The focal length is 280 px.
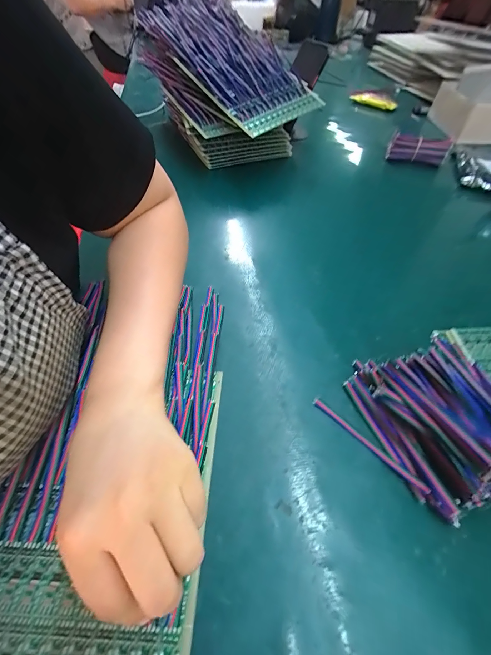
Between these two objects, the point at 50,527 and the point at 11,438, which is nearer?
the point at 11,438

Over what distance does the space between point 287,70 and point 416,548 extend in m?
0.626

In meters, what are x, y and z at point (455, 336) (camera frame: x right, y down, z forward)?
(0.211, 0.010, 0.286)

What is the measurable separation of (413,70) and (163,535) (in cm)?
116.2

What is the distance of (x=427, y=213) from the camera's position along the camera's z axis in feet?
1.826

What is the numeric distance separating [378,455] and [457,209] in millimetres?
522

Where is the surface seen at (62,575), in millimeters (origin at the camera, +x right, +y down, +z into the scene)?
(-111, 150, 173)

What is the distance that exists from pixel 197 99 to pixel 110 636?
623 mm

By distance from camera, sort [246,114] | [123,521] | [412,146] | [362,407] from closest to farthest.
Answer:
1. [123,521]
2. [362,407]
3. [246,114]
4. [412,146]

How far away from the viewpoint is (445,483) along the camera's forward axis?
196 millimetres

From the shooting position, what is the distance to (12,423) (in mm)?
157

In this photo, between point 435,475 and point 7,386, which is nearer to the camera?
point 7,386

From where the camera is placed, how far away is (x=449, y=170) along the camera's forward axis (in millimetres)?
535

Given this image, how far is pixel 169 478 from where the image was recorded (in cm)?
15.1

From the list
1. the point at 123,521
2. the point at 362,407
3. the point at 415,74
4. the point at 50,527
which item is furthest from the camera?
the point at 415,74

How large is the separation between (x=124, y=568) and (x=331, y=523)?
0.147 m

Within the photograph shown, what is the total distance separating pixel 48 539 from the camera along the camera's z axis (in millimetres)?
183

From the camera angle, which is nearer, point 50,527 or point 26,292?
point 26,292

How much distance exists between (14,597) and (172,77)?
2.194ft

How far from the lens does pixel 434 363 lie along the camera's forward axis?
22.9 cm

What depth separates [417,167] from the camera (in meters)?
0.546

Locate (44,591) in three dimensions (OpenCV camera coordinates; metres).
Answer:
(-0.118, 0.155, 0.167)

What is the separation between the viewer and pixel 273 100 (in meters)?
0.452
